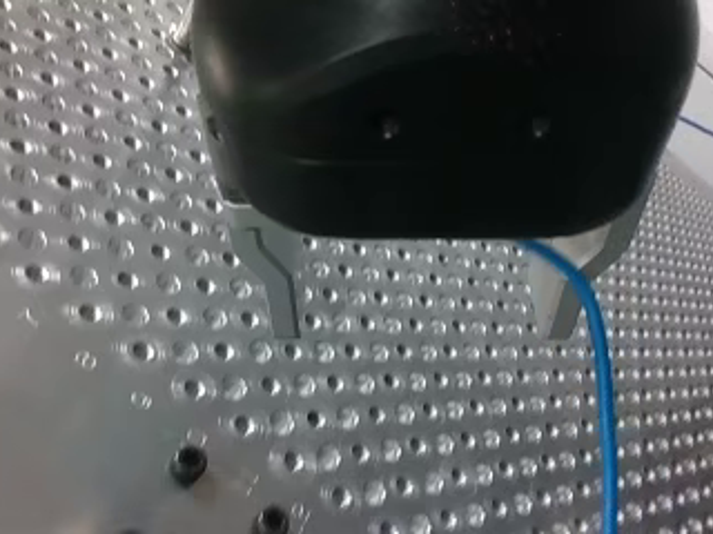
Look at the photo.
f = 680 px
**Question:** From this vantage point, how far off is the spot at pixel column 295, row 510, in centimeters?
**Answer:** 21.0 centimeters

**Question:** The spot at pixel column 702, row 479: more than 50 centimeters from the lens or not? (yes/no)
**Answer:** No

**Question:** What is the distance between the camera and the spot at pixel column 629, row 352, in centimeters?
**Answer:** 39.9 centimeters

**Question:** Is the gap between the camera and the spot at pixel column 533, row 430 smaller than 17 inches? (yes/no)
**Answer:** Yes

